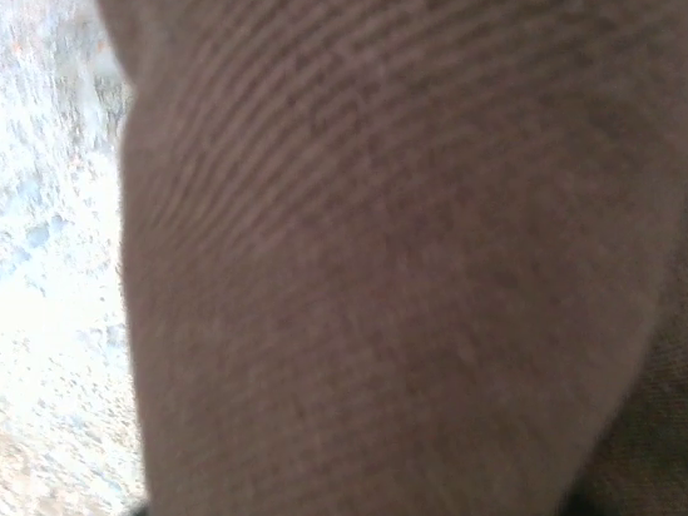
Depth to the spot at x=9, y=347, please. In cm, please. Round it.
14 cm.
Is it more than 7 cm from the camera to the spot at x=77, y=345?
Yes.
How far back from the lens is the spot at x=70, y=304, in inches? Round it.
5 in.
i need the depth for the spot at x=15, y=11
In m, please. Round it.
0.14 m.
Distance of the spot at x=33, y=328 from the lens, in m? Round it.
0.14 m.
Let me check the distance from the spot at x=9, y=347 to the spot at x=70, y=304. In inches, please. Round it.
1 in.
